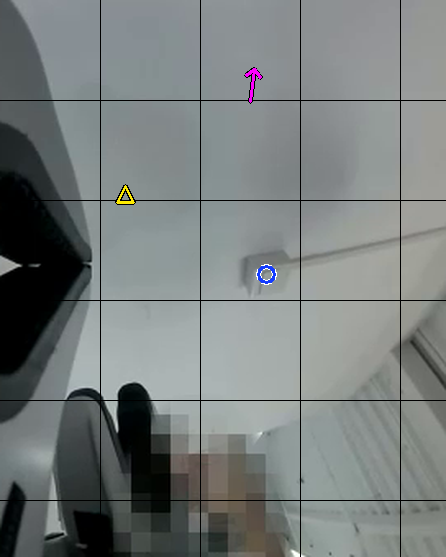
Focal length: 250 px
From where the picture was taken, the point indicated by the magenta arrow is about 27 centimetres away.
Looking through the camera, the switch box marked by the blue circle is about 48 centimetres away.
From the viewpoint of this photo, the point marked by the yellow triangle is 33 centimetres away.
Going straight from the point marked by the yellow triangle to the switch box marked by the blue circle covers 29 centimetres.
